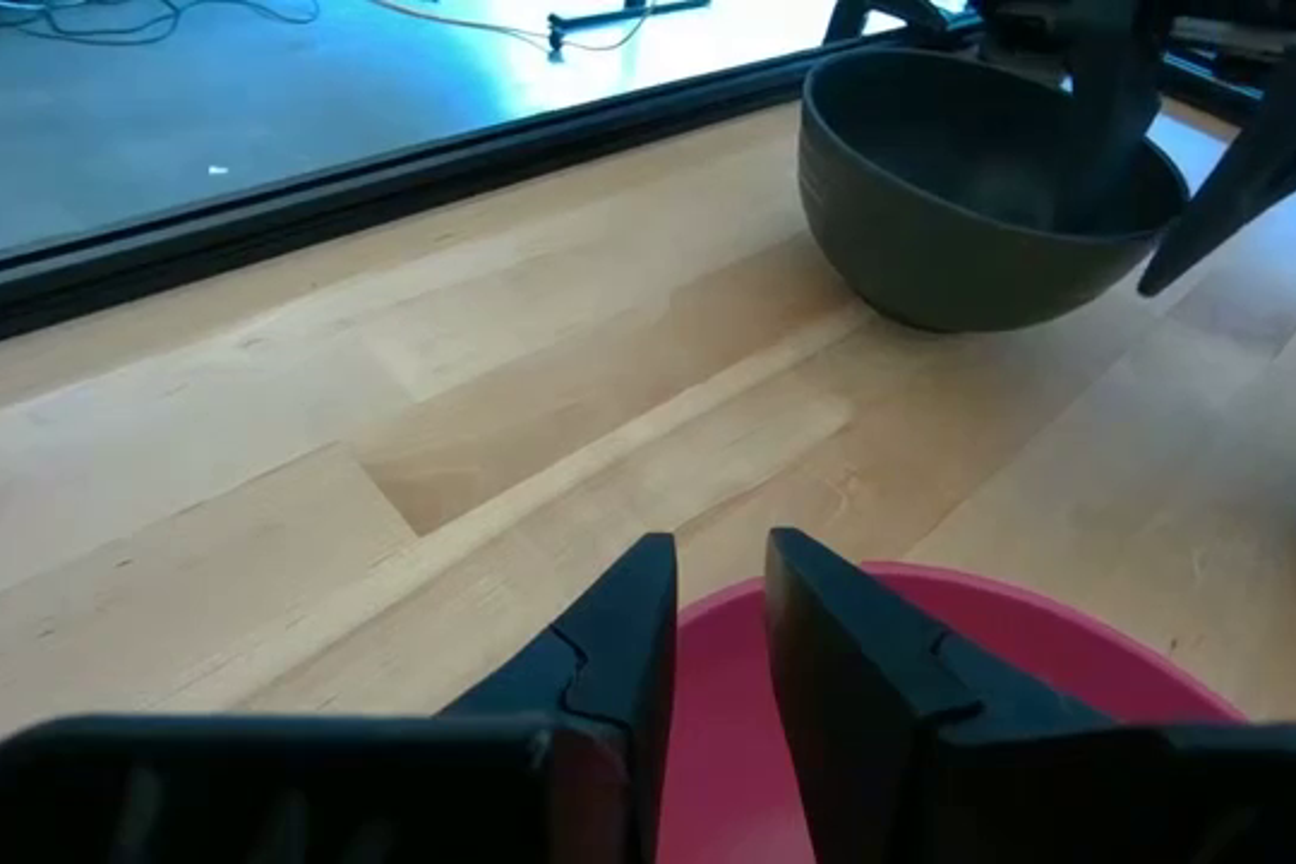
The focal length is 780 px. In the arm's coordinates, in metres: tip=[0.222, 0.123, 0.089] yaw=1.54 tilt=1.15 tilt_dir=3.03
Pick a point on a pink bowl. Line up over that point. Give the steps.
Pink bowl: pixel (730, 819)
Where the gripper would land: (598, 836)
Offset right in the picture ≈ 0.025 m
Offset up in the picture ≈ -0.002 m
Picture right, in the arm's axes = (cos(yaw), sin(yaw)) = (cos(1.54), sin(1.54)) = (0.031, 1.000)
Picture up, in the arm's axes = (-sin(yaw), cos(yaw)) = (-1.000, 0.031)
Move = offset right × picture right + offset up × picture up = 0.025 × (0.031, 1.000) + (-0.002) × (-1.000, 0.031) = (0.003, 0.025) m
Target = tip + move = (0.222, 0.123) + (0.003, 0.025) = (0.225, 0.148) m
Length of the move = √(0.003² + 0.025²) = 0.025 m
Already lined up (within 0.02 m)? 0.025 ≥ 0.02, so no
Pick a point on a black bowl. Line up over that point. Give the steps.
Black bowl: pixel (932, 130)
Where the gripper would land: (598, 836)
Offset right in the picture ≈ 0.138 m
Offset up in the picture ≈ 0.301 m
Picture right, in the arm's axes = (cos(yaw), sin(yaw)) = (cos(1.54), sin(1.54)) = (0.031, 1.000)
Picture up, in the arm's axes = (-sin(yaw), cos(yaw)) = (-1.000, 0.031)
Move = offset right × picture right + offset up × picture up = 0.138 × (0.031, 1.000) + 0.301 × (-1.000, 0.031) = (-0.297, 0.147) m
Target = tip + move = (0.222, 0.123) + (-0.297, 0.147) = (-0.075, 0.270) m
Length of the move = √((-0.297)² + 0.147²) = 0.331 m
Already lined up (within 0.02 m)? 0.331 ≥ 0.02, so no
